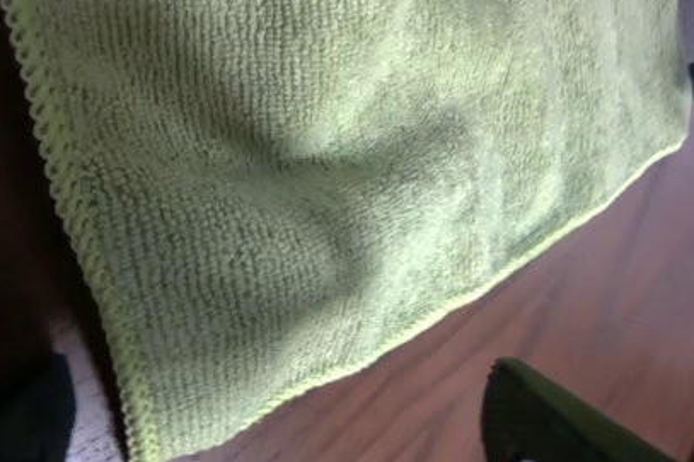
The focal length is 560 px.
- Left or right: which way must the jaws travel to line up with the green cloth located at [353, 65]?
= right
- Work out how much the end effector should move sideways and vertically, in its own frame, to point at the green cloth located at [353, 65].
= right 0.8 inches, up 1.6 inches
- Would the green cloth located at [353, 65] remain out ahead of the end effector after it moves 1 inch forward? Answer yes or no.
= yes
